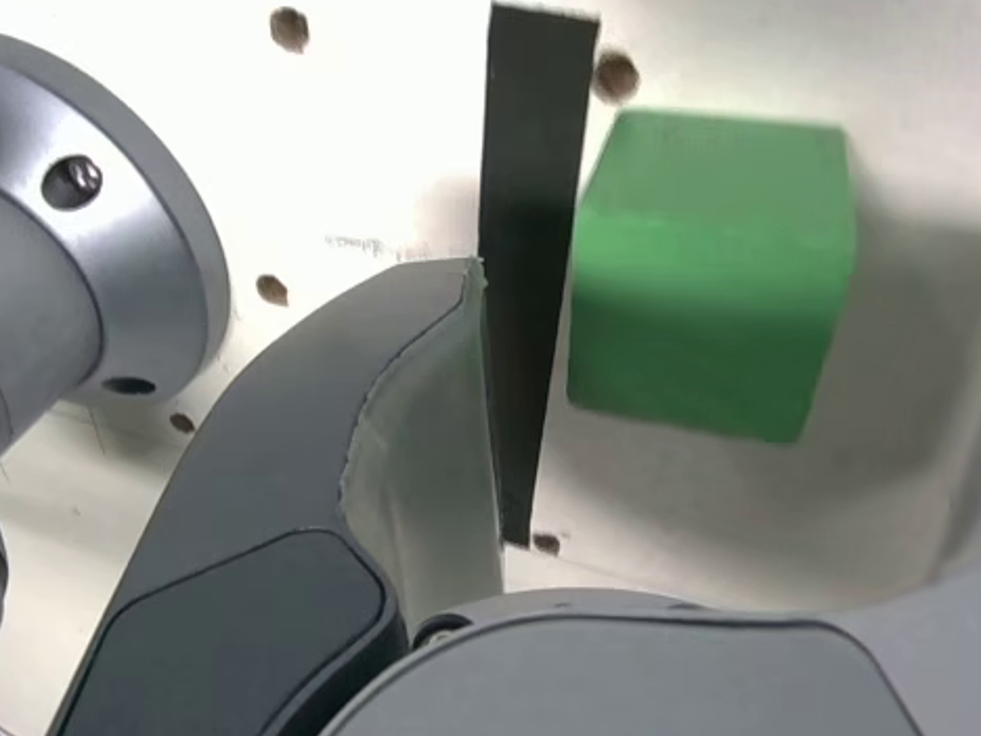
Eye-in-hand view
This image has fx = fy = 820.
the green cube width across (cm) = 3.9
max dimension of the green cube (cm) = 5.5
camera range to the green cube (cm) = 11.6
